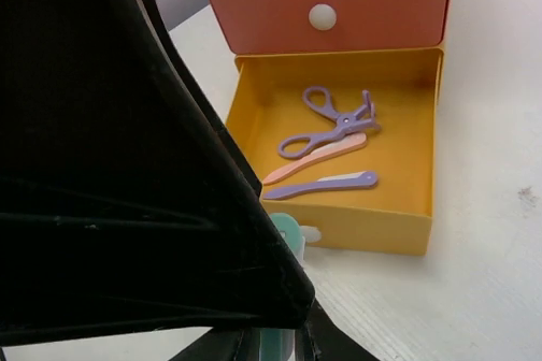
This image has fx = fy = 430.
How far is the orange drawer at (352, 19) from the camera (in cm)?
34.6
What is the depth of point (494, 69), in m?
0.409
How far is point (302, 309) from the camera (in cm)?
10.7
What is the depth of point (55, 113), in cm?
7.1
